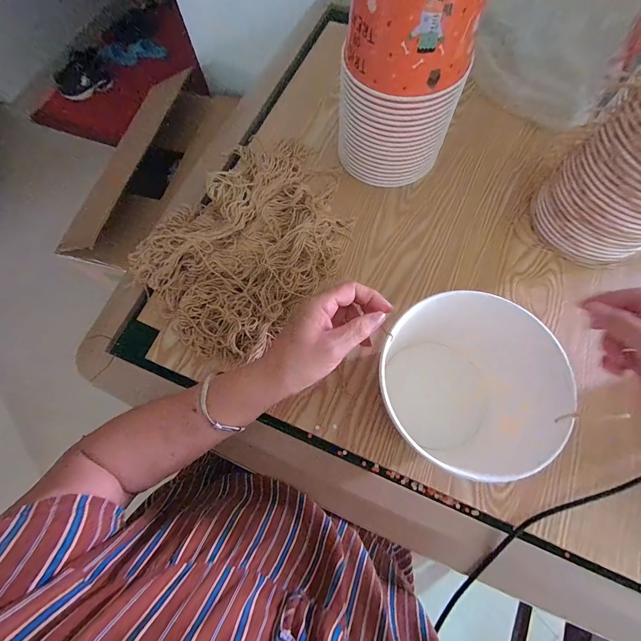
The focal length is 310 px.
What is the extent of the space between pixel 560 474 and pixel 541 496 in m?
0.034

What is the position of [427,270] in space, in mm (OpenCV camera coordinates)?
(155, -73, 458)

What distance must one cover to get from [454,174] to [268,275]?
35.0 centimetres

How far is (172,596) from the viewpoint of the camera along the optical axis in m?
0.218

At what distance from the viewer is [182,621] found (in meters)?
0.204

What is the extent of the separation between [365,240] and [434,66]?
212 mm

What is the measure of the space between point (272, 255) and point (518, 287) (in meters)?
0.347

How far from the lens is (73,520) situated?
232 millimetres

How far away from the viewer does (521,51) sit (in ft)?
1.868

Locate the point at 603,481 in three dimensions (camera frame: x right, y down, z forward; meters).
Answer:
(0.322, 0.183, 0.358)

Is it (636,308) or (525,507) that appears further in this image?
(525,507)

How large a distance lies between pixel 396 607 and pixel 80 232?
0.996 metres

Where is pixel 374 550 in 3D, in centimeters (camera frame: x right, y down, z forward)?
(7.1, 30.1, 41.1)

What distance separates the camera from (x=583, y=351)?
0.405 meters

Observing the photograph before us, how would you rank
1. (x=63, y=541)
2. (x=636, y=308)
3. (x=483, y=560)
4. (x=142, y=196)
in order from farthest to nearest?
(x=142, y=196), (x=483, y=560), (x=636, y=308), (x=63, y=541)

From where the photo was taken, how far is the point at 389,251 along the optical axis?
1.535ft

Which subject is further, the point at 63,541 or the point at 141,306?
the point at 141,306

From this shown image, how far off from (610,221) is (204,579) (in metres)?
0.570

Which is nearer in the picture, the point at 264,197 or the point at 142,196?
the point at 264,197

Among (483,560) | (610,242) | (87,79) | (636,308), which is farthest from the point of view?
(87,79)

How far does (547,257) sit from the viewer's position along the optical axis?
456 mm

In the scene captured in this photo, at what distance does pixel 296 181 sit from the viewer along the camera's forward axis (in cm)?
48.9

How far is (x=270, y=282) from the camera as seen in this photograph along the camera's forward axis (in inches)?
16.43
